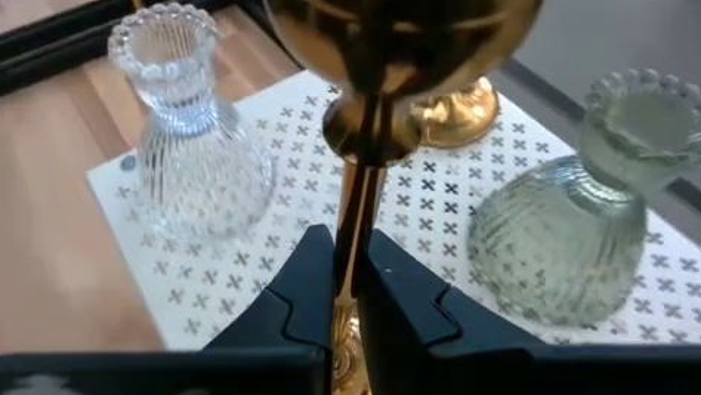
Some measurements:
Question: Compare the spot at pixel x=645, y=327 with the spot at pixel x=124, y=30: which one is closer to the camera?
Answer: Looking at the spot at pixel x=645, y=327 and the spot at pixel x=124, y=30, what sits nearer the lens is the spot at pixel x=124, y=30.

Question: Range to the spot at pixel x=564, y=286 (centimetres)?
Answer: The spot at pixel x=564, y=286 is at a depth of 19.2 cm.

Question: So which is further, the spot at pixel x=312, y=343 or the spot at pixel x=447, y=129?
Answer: Comparing the spot at pixel x=312, y=343 with the spot at pixel x=447, y=129, the object at greater depth is the spot at pixel x=447, y=129.

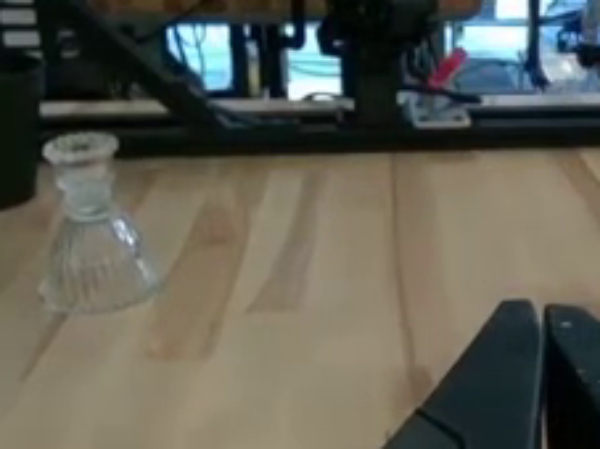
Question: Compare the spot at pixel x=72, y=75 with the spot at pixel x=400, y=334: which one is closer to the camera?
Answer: Looking at the spot at pixel x=72, y=75 and the spot at pixel x=400, y=334, what sits nearer the lens is the spot at pixel x=400, y=334.

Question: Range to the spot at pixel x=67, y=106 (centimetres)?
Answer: The spot at pixel x=67, y=106 is at a depth of 85.1 cm.

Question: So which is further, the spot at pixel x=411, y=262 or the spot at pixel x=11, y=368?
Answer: Comparing the spot at pixel x=411, y=262 with the spot at pixel x=11, y=368, the object at greater depth is the spot at pixel x=411, y=262.

